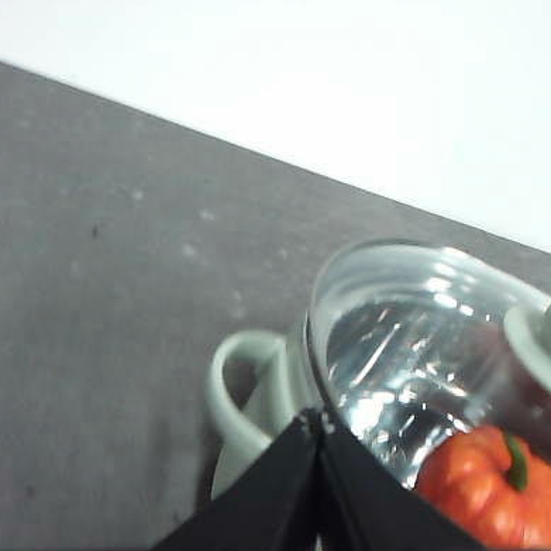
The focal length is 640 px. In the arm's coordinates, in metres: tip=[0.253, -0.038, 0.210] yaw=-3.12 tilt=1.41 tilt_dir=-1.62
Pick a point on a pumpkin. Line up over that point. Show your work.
Pumpkin: at (499, 489)
Spot straight below the gripper: below the image
Offset right in the image ≈ 0.130 m
Offset up in the image ≈ 0.109 m
Image right, in the arm's axes = (cos(yaw), sin(yaw)) = (cos(-3.12), sin(-3.12)) = (-1.000, -0.022)
Image up, in the arm's axes = (-sin(yaw), cos(yaw)) = (0.022, -1.000)
Move = offset right × image right + offset up × image up = 0.130 × (-1.000, -0.022) + 0.109 × (0.022, -1.000) = (-0.128, -0.112) m
Target = tip + move = (0.253, -0.038) + (-0.128, -0.112) = (0.125, -0.150) m
Distance to move = √((-0.128)² + (-0.112)²) = 0.170 m
Lined up before moving (within 0.02 m)? 0.170 ≥ 0.02, so no
